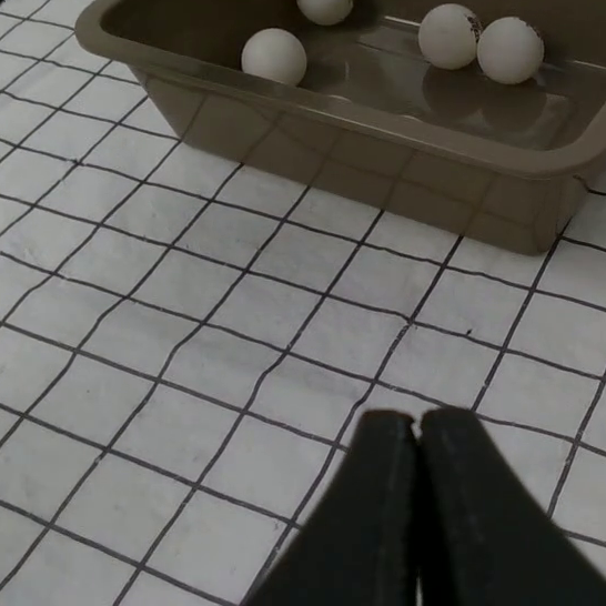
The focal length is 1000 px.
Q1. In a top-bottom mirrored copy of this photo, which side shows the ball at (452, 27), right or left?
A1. Right.

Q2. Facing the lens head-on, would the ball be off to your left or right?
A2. Left.

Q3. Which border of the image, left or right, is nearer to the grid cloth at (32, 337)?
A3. Left.

